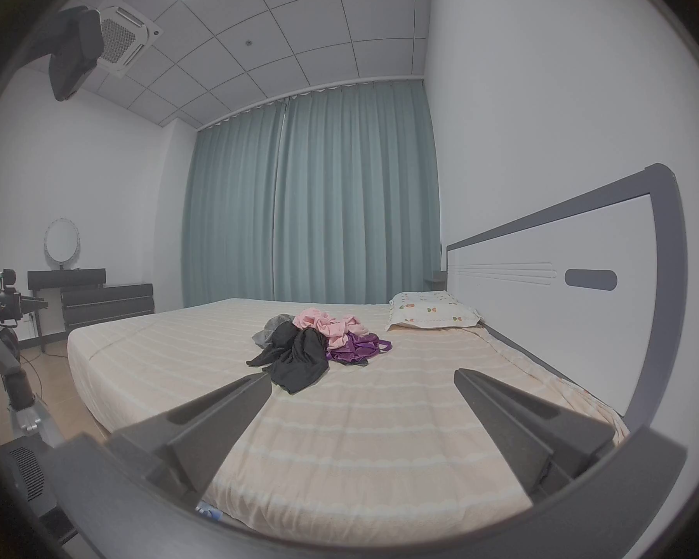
How far is the spot at pixel 283,129 from where the picture was taken in meters? Format: JSON
=> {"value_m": 2.0}
How far is the spot at pixel 512,330 from where the picture was taken in meters? Format: JSON
=> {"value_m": 0.6}
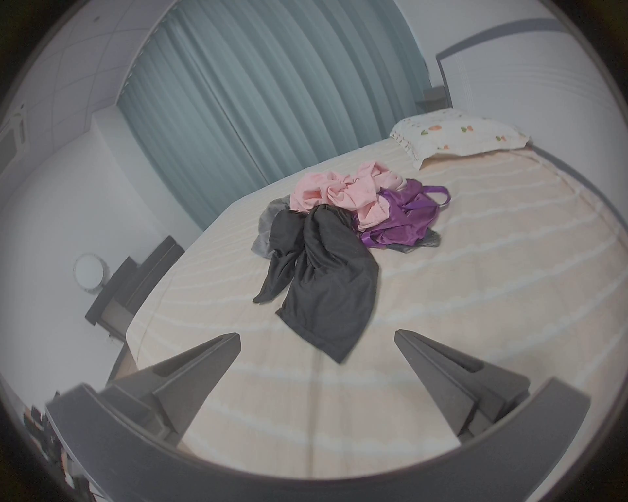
How far is the spot at pixel 237,259 from where the picture was taken in meters? Format: JSON
=> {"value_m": 0.5}
How far is the spot at pixel 375,236 from where the picture was taken in meters? Format: JSON
=> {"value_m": 0.3}
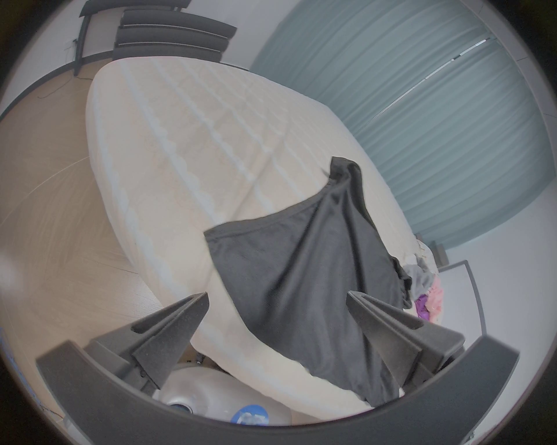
How far is the spot at pixel 299,219 from where the picture was taken in meters? Format: JSON
=> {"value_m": 0.2}
How far is the spot at pixel 406,151 from where the picture was taken in meters? Format: JSON
=> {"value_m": 1.1}
